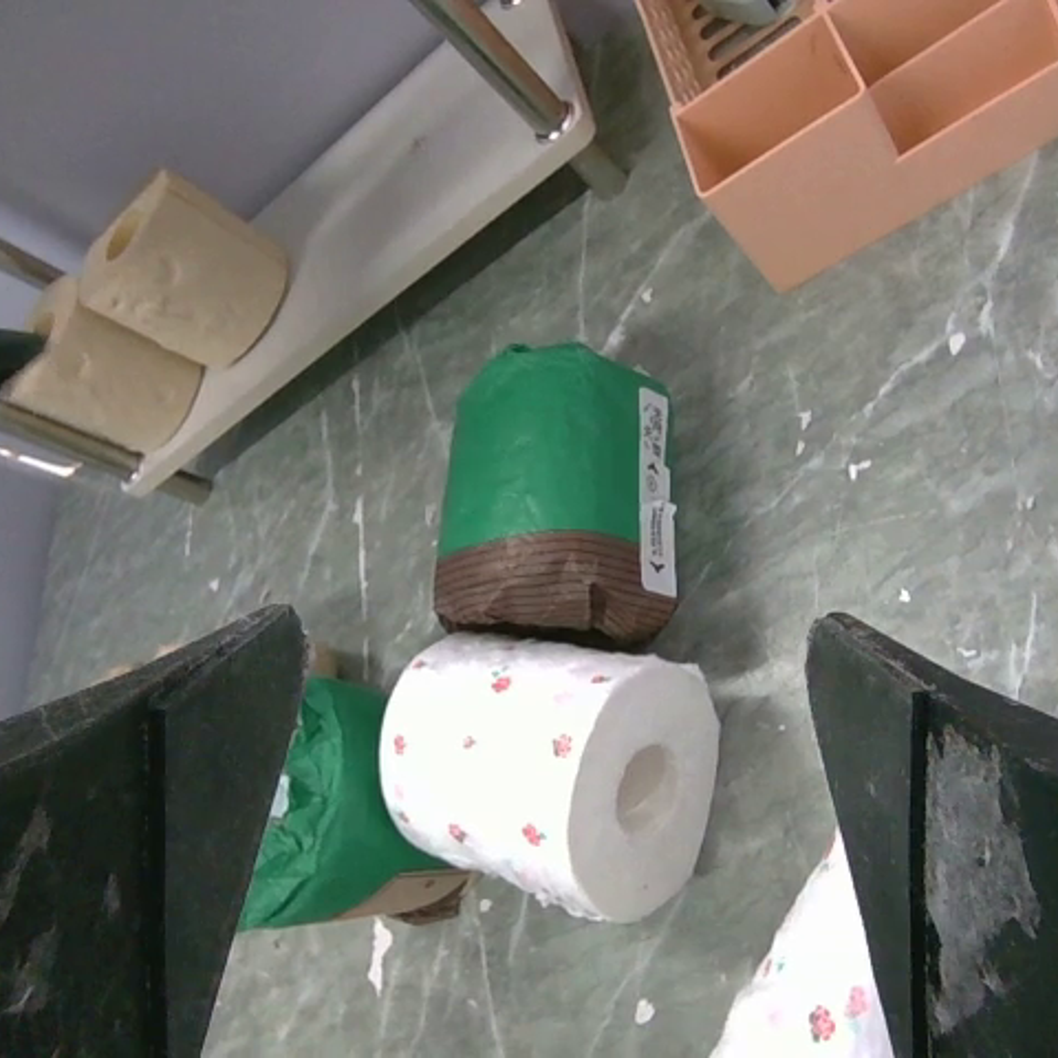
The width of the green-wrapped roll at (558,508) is 10.9 cm.
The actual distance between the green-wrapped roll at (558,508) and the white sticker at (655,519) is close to 4.9 cm.
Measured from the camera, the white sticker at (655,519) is 40.3 cm away.
